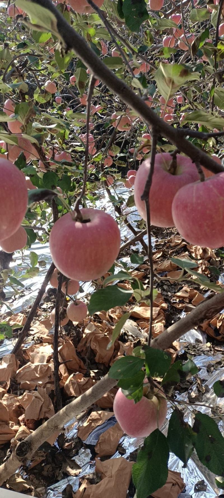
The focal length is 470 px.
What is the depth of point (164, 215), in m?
0.54
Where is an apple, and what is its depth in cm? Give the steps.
Pixel: (84, 244)
Edges: (59, 269), (112, 217)
Apparent size = √((112 − 59)² + (269 − 217)²) = 74 px
Actual size ≈ 8.1 cm
Depth = focal length × actual size / apparent size = 470 × 8.1 / 74 = 51.4 cm
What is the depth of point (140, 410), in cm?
72.6
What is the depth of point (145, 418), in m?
0.73
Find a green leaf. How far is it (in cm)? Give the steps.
Pixel: (180, 436)
Edges: (174, 410), (185, 466)
Apparent size = √((185 − 174)² + (466 − 410)²) = 57 px
Actual size ≈ 8.0 cm
Depth = focal length × actual size / apparent size = 470 × 8.0 / 57 = 66.0 cm
